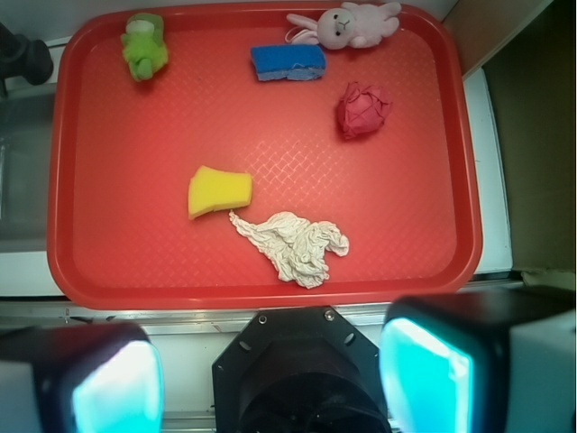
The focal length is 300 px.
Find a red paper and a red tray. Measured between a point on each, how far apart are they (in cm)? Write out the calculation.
Red paper: at (361, 109), depth ≈ 28.7 cm
Red tray: at (116, 181), depth ≈ 29.6 cm
Difference in the image plane ≈ 25.5 cm
Depth difference = 29.6 - 28.7 = 0.9 cm
Straight-line distance = √(difference in the image plane² + depth difference²) = √(25.5² + 0.9²) = 25.5 cm
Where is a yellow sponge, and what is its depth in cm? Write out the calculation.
Pixel: (218, 192)
Edges: (188, 193), (251, 193)
Apparent size = 251 - 188 = 63 px
True size ≈ 6.0 cm
Distance = focal length × true size / apparent size = 300 × 6.0 / 63 = 28.6 cm
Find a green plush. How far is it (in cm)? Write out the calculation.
Pixel: (144, 45)
Edges: (123, 50), (165, 43)
Apparent size = √((165 - 123)² + (50 - 43)²) = 43 px
True size ≈ 4.3 cm
Distance = focal length × true size / apparent size = 300 × 4.3 / 43 = 30.0 cm
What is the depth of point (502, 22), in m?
0.231
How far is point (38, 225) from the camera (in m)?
0.300
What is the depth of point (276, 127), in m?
0.302
